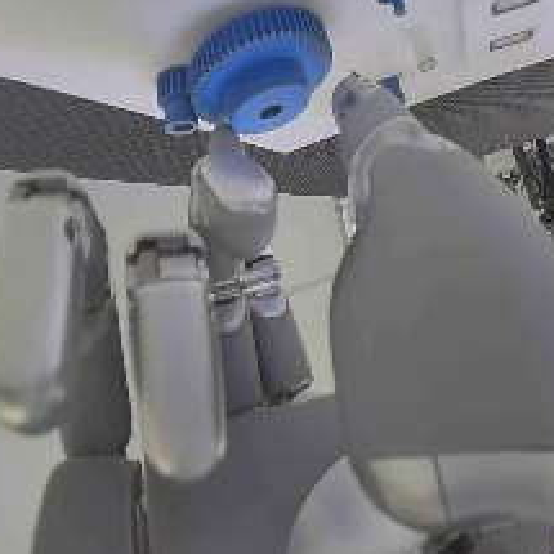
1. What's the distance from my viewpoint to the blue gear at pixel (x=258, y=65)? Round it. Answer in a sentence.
The z-distance from the camera to the blue gear at pixel (x=258, y=65) is 0.12 m.
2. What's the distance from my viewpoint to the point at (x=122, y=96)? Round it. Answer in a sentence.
The z-distance from the camera to the point at (x=122, y=96) is 0.16 m.
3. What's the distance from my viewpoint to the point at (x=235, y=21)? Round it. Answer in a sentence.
The z-distance from the camera to the point at (x=235, y=21) is 0.11 m.
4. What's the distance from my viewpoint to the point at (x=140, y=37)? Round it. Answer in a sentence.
The z-distance from the camera to the point at (x=140, y=37) is 0.11 m.
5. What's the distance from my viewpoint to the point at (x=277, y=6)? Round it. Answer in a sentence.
The z-distance from the camera to the point at (x=277, y=6) is 0.11 m.
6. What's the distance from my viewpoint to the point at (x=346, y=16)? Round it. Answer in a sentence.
The z-distance from the camera to the point at (x=346, y=16) is 0.12 m.
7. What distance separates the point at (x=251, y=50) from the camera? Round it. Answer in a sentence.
The range from the camera to the point at (x=251, y=50) is 0.12 m.
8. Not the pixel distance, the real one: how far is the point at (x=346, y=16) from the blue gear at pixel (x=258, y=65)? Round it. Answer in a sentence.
Measured point to point, the point at (x=346, y=16) and the blue gear at pixel (x=258, y=65) are 0.04 m apart.
